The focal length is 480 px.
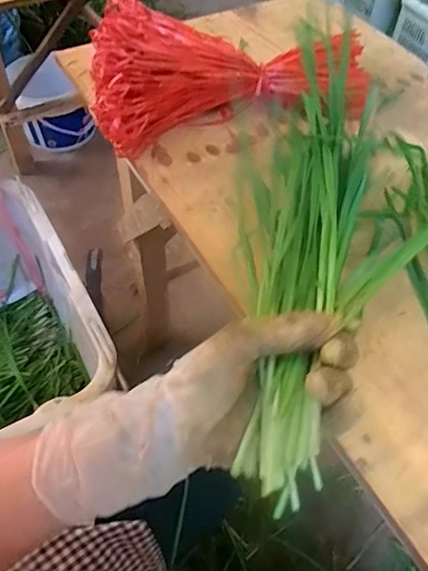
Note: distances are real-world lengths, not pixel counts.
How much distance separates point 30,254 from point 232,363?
0.800 m

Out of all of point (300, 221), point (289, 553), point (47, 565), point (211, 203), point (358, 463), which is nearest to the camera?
point (300, 221)

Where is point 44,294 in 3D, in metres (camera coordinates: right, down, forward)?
(-0.354, 0.019, 1.003)

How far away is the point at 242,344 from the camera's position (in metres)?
0.259

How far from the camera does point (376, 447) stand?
361 millimetres

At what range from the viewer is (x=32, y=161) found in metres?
1.374

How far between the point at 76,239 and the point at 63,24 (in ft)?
1.657

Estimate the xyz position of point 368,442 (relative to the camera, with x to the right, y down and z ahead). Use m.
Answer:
(0.117, 0.119, 0.362)

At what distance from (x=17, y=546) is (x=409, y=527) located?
25.7 cm

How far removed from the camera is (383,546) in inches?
33.48

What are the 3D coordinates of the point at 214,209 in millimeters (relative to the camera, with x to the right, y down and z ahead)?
(1, -77, 491)

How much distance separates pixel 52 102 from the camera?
1.284 meters

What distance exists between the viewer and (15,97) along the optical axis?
3.997 feet

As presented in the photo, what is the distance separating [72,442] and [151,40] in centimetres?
45.6

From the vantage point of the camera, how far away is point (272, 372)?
0.862ft

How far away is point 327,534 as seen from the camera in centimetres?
87.5

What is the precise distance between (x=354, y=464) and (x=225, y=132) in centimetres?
39.4

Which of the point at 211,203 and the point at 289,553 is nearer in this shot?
the point at 211,203

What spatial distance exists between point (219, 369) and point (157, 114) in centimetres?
37.1

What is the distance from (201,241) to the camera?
1.518 ft

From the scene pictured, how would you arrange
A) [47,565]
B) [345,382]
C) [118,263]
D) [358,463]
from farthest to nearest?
[118,263] > [47,565] > [358,463] > [345,382]

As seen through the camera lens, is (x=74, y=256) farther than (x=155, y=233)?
Yes

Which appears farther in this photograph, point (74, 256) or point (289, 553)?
point (74, 256)
